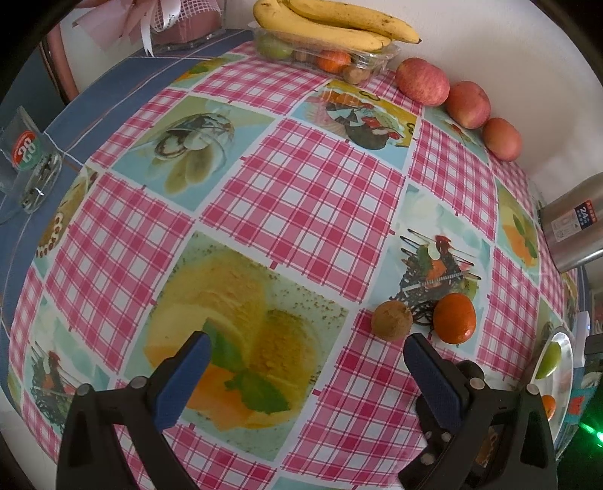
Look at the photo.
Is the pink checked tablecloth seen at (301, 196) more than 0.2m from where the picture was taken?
no

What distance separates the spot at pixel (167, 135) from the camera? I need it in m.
Roughly 0.160m.

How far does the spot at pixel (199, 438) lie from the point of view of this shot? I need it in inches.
Roughly 4.1in from the viewpoint.

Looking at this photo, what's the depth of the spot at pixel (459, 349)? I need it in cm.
14.8cm or so.

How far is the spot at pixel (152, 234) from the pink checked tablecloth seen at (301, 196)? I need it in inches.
Best guess: 4.4in.

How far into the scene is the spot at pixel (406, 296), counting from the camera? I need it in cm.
Somewhere near 15.3cm.

